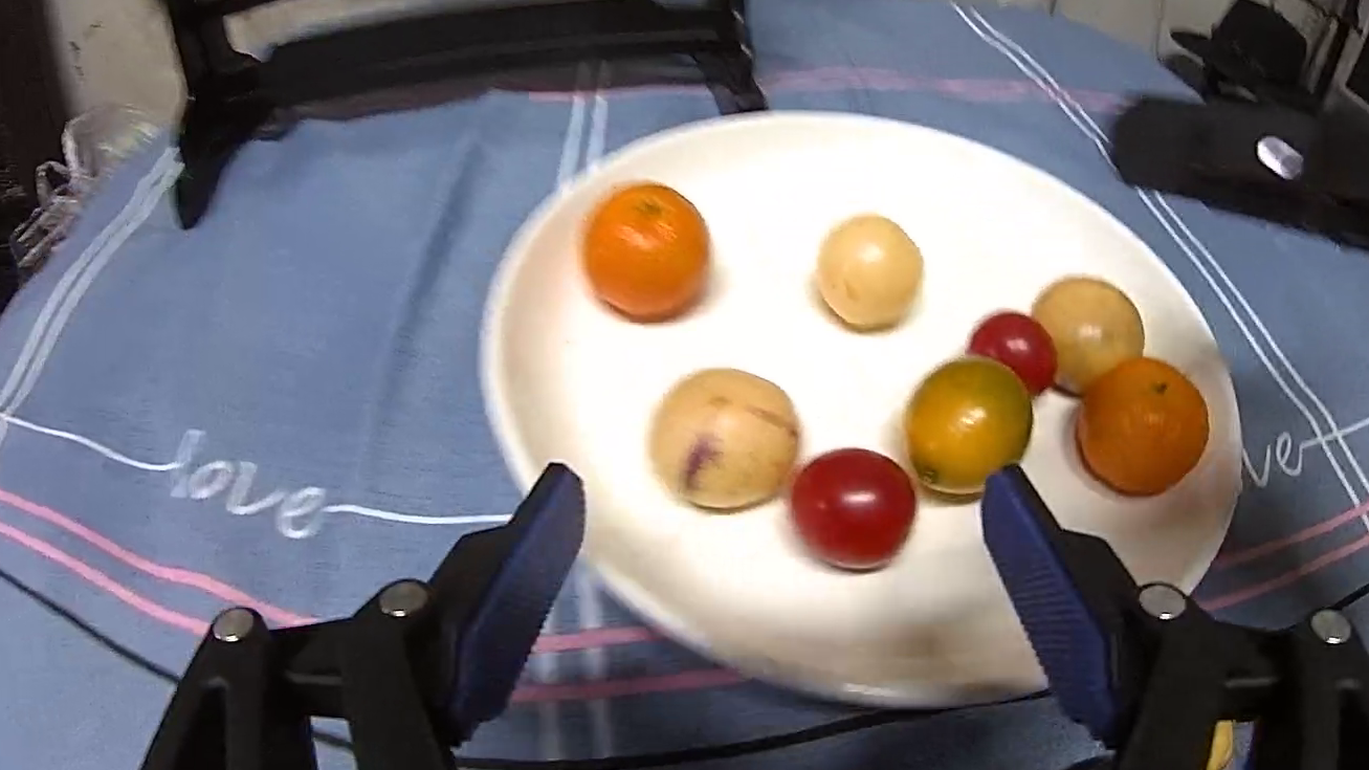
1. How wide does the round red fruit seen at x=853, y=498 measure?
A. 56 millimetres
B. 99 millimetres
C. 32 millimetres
C. 32 millimetres
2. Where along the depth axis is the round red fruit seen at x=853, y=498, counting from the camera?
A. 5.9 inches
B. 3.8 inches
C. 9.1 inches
A. 5.9 inches
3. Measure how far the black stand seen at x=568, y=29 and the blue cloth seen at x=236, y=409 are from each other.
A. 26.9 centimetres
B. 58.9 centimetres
A. 26.9 centimetres
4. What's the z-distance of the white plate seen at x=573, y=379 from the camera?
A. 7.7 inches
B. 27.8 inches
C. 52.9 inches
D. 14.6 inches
A. 7.7 inches
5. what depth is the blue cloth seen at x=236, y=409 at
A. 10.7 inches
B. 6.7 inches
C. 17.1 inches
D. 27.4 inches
B. 6.7 inches
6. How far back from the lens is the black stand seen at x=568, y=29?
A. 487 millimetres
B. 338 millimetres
B. 338 millimetres
